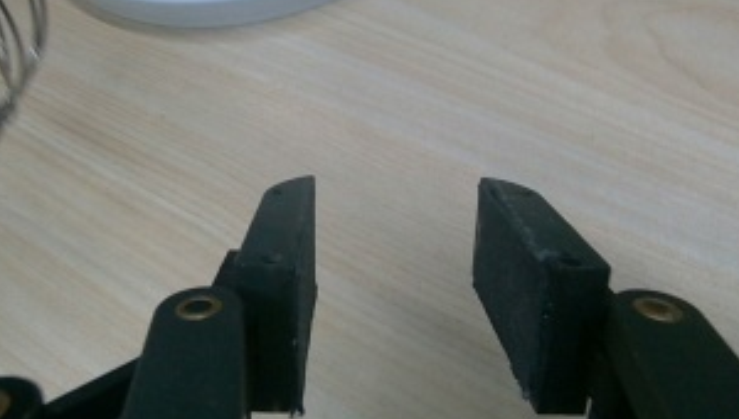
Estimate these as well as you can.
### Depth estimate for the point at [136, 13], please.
18.9 cm.

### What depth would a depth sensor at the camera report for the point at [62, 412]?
6.2 cm.

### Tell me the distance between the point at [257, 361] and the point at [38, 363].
11.2 cm.

